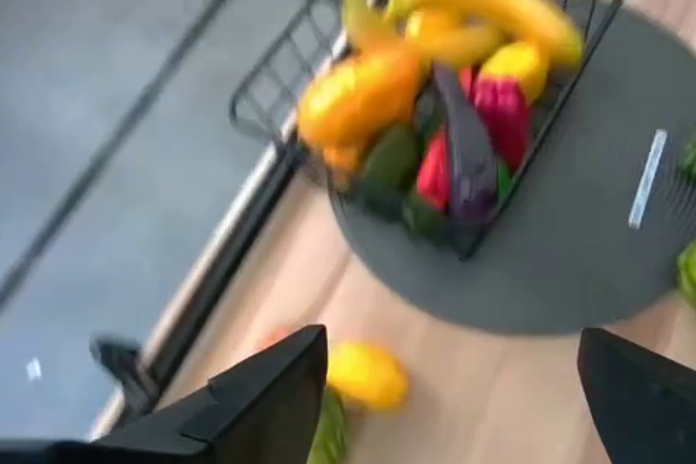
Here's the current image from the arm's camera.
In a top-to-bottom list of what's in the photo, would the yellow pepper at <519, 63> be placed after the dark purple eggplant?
No.
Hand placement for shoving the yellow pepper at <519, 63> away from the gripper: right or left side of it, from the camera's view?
Left.
